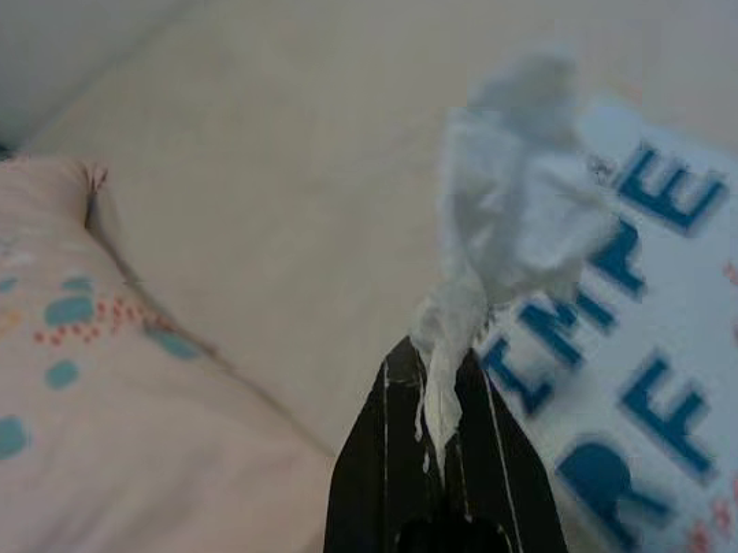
Q1. What depth does the camera see the spot at pixel (84, 364) at, in inches? Format: JSON
A1. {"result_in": 11.3}

Q2. What distance separates the spot at pixel (482, 422) from the camera, in inches? Format: JSON
A2. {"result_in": 3.1}

Q3. Distance between the spot at pixel (664, 73) and the spot at pixel (304, 247) please
Use inches. Format: JSON
A3. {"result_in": 9.4}

